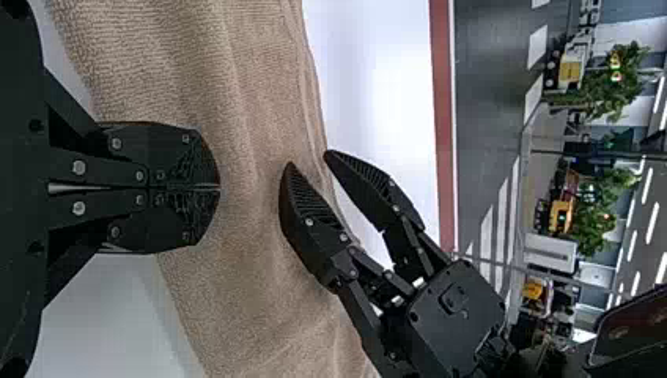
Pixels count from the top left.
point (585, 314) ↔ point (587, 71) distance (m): 6.5
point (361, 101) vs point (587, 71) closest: point (361, 101)
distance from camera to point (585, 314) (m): 9.4
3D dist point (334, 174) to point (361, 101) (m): 0.1
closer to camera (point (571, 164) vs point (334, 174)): point (334, 174)
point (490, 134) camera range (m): 4.2
